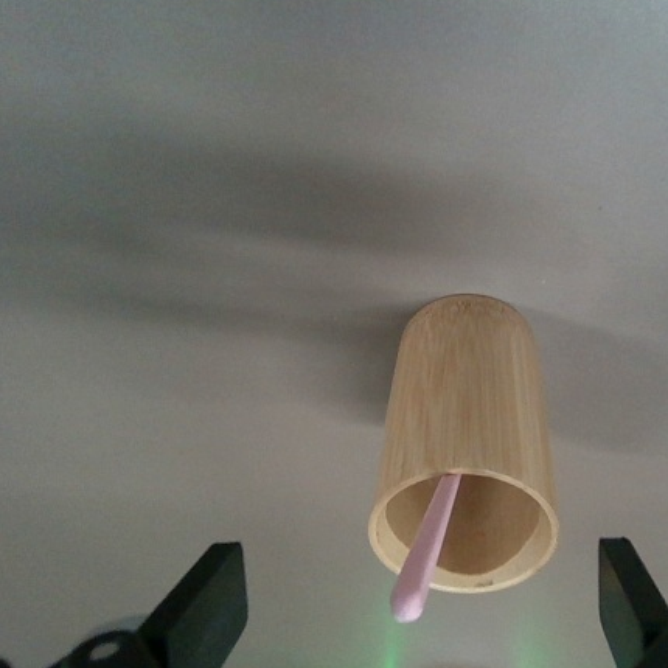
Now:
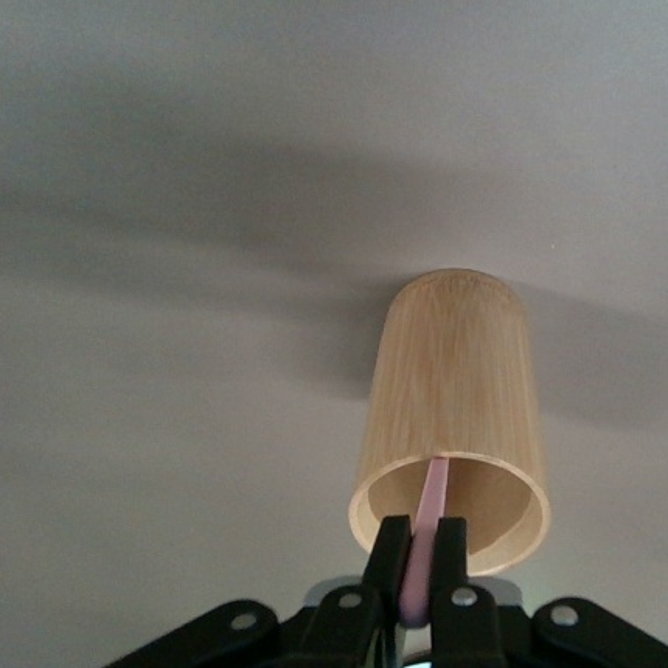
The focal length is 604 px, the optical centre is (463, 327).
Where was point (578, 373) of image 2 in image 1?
[577, 396]
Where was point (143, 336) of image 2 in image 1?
[164, 354]
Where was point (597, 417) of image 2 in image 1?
[595, 439]
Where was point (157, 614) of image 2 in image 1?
hidden
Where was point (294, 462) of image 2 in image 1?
[301, 480]
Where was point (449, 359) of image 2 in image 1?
[458, 377]
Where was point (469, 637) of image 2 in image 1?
on the gripper
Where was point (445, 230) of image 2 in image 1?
[454, 259]
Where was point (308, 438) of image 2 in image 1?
[316, 457]
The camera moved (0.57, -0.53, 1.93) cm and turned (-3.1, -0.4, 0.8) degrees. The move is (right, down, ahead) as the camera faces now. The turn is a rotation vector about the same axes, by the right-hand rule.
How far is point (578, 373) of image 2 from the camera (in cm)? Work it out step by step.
Match in image 1: (577, 396)
Lens distortion: small
Without the rotation = (577, 396) rotated by (3.1, 0.4, -0.8) degrees = (582, 362)
Shift in y = 362 - 373 = -11 px
Pixels from centre = 362 - 327 = 35 px
Depth = (focal length * move down - pixels from centre * move ahead) / shift = (604 * (-0.53) - 35 * 1.93) / (-11) = (-320.12 - 67.55) / (-11) = -387.67 / (-11) = 35.2 cm
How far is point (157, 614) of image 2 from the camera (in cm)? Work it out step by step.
Match in image 1: hidden, so can't triangulate
Estimated depth ~ 55.8 cm
